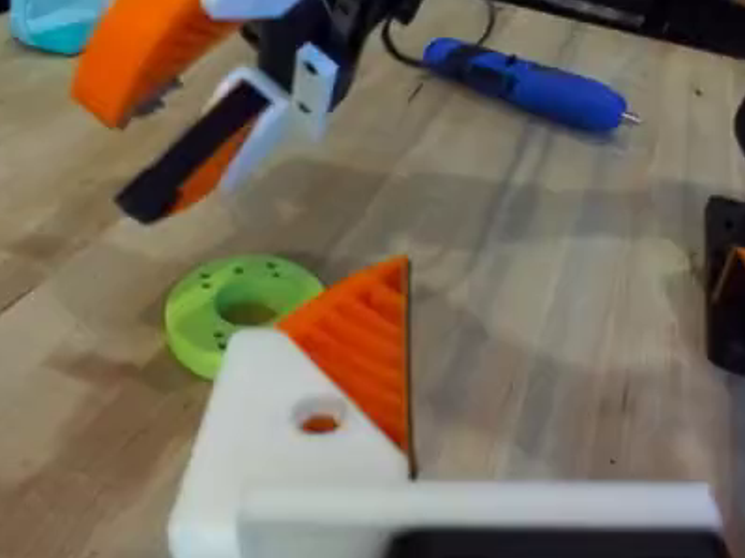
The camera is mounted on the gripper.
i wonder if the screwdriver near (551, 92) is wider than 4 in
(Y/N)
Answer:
N.
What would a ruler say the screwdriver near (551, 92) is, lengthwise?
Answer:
8.8 in.
